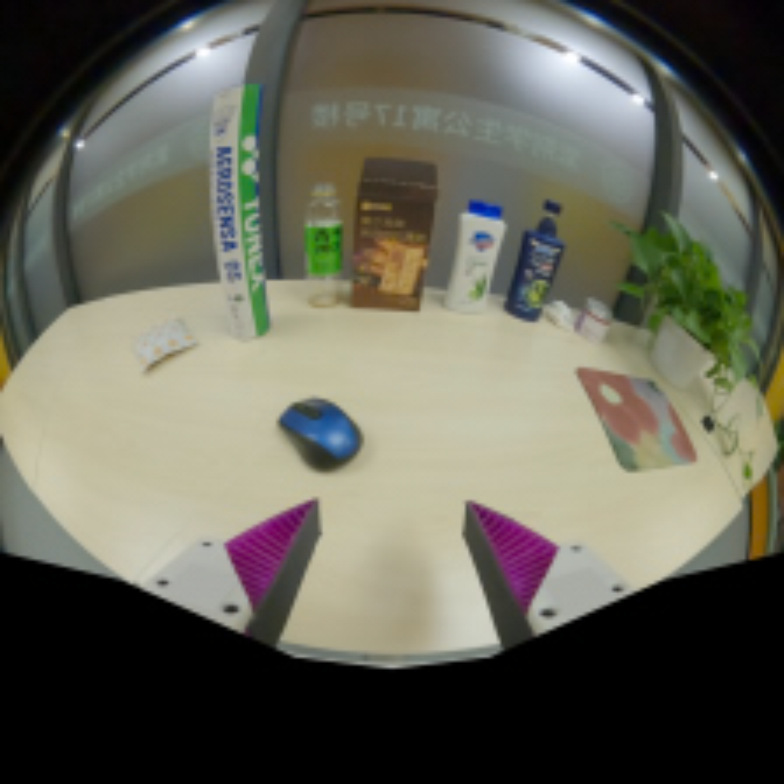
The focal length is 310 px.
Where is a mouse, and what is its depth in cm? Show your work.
Location: (323, 435)
Endpoints: (301, 450), (341, 411)
Span in the image = sqrt((341 - 301)**2 + (450 - 411)**2) = 56 px
Physical span ~ 5.3 cm
Depth = focal length * physical span / span in the image = 310 * 5.3 / 56 = 29.3 cm
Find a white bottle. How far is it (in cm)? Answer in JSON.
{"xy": [481, 236], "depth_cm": 42.8}
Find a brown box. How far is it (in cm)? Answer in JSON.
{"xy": [397, 204], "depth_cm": 38.5}
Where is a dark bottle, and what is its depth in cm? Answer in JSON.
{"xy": [540, 253], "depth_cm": 44.4}
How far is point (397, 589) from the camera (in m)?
0.207
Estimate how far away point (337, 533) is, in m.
0.239
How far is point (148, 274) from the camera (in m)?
0.639
